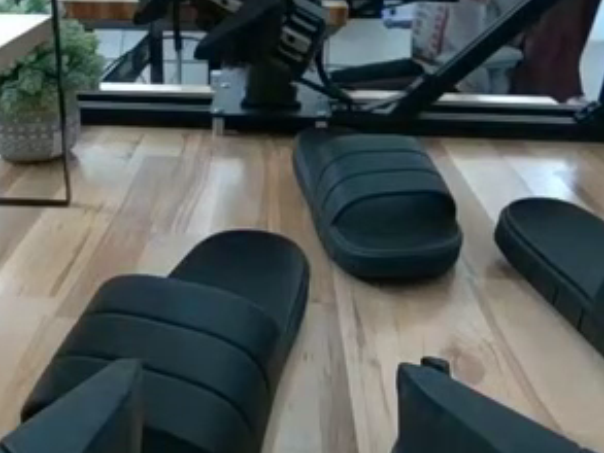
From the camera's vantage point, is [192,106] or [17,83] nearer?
[17,83]

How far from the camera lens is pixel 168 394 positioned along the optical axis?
254mm

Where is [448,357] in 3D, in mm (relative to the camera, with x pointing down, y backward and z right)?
(75, -391, 82)

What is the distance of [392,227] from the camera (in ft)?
1.54

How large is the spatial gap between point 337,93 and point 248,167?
0.17m

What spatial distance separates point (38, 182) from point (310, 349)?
1.098 ft

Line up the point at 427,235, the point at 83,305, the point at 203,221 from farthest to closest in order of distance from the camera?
the point at 203,221
the point at 427,235
the point at 83,305

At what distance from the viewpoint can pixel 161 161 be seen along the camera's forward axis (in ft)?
2.15

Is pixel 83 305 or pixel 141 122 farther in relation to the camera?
pixel 141 122

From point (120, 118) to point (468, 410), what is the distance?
0.71 metres

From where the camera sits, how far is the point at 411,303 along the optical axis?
440 millimetres

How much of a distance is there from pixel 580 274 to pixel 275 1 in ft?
0.95

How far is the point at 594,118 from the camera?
772 mm

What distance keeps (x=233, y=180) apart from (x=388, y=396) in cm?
31.5

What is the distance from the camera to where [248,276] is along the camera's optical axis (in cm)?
38.9

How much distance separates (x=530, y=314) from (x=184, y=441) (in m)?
0.27

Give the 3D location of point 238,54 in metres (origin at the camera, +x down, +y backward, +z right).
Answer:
(-0.134, -0.533, -0.052)

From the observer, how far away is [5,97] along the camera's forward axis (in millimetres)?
566

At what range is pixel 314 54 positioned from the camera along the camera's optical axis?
563mm

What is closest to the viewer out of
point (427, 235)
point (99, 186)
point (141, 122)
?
point (427, 235)

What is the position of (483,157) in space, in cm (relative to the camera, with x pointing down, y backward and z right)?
(-6.9, -71.7, 18.2)

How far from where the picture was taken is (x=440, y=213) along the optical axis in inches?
19.14
